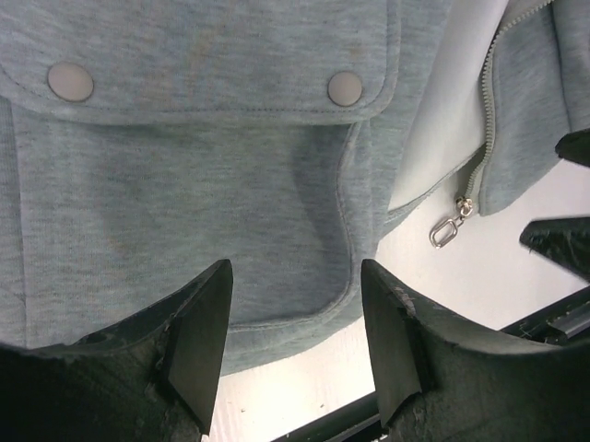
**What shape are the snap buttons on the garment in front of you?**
The snap buttons are round.

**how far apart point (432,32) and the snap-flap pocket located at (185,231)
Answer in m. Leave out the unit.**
0.161

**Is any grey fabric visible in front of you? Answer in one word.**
Yes

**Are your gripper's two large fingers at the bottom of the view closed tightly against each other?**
No, they're apart.

